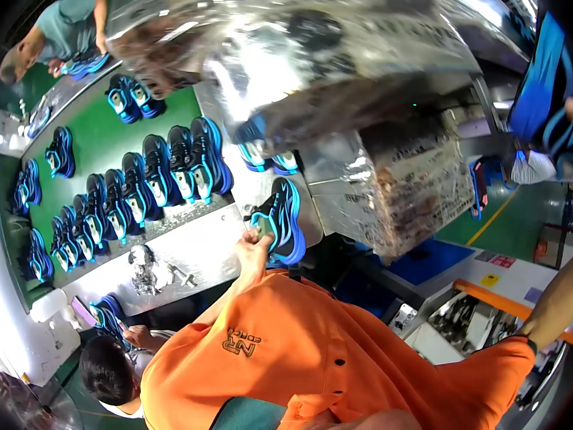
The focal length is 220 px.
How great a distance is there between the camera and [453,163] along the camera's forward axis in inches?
15.00

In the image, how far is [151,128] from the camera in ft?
2.225

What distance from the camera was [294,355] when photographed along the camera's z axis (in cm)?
21.5

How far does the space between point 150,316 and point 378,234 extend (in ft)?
3.214

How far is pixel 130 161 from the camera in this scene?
61.9 cm

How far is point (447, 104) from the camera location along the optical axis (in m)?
0.366

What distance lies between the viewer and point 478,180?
122.6 cm

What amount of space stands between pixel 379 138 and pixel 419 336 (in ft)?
3.612

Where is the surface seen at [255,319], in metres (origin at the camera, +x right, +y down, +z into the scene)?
(-0.040, 0.137, 0.267)

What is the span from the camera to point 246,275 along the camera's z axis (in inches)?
18.02

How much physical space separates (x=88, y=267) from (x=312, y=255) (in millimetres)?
1439

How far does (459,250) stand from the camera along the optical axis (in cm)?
112.0

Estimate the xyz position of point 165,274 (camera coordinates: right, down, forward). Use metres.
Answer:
(-0.430, 0.211, 0.680)

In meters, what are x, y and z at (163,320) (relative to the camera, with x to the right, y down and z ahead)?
(-0.562, 0.482, 0.810)

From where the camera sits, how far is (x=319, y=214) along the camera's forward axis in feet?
2.542
